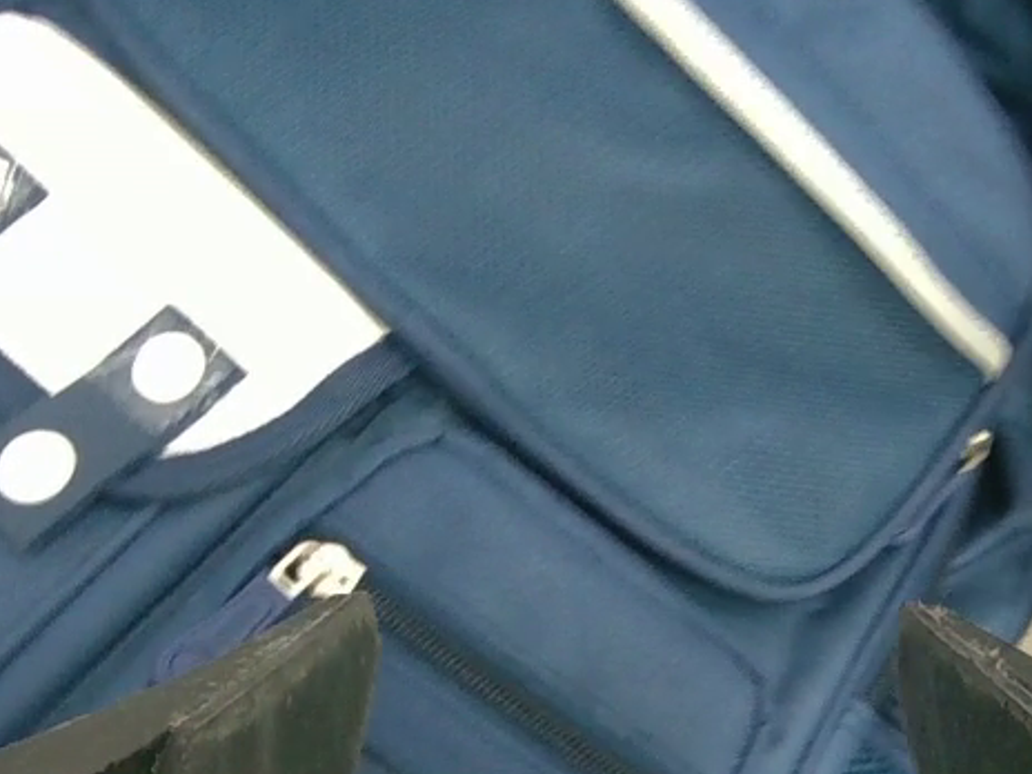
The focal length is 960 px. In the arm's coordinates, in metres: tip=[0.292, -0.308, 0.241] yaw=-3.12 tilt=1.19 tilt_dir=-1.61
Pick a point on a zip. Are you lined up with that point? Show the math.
Zip: at (319, 572)
Going straight down, the gripper lands at: (582, 685)
Offset right in the image: about -0.058 m
Offset up in the image: about 0.021 m
Image right, in the arm's axes = (cos(yaw), sin(yaw)) = (cos(-3.12), sin(-3.12)) = (-1.000, -0.022)
Image up, in the arm's axes = (-sin(yaw), cos(yaw)) = (0.022, -1.000)
Move = offset right * image right + offset up * image up = -0.058 * (-1.000, -0.022) + 0.021 * (0.022, -1.000) = (0.058, -0.020) m
New position = tip + move = (0.292, -0.308) + (0.058, -0.020) = (0.350, -0.328) m
Length of the move = sqrt(0.058^2 + (-0.020)^2) = 0.061 m
Lined up (within 0.02 m)? 0.061 >= 0.02, so no
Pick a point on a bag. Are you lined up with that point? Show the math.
Bag: at (514, 294)
Going straight down, the gripper lands at: (582, 685)
Offset right in the image: about -0.019 m
Offset up in the image: about 0.089 m
Image right, in the arm's axes = (cos(yaw), sin(yaw)) = (cos(-3.12), sin(-3.12)) = (-1.000, -0.022)
Image up, in the arm's axes = (-sin(yaw), cos(yaw)) = (0.022, -1.000)
Move = offset right * image right + offset up * image up = -0.019 * (-1.000, -0.022) + 0.089 * (0.022, -1.000) = (0.021, -0.089) m
New position = tip + move = (0.292, -0.308) + (0.021, -0.089) = (0.313, -0.397) m
Length of the move = sqrt(0.021^2 + (-0.089)^2) = 0.091 m
Lined up (within 0.02 m)? 0.091 >= 0.02, so no
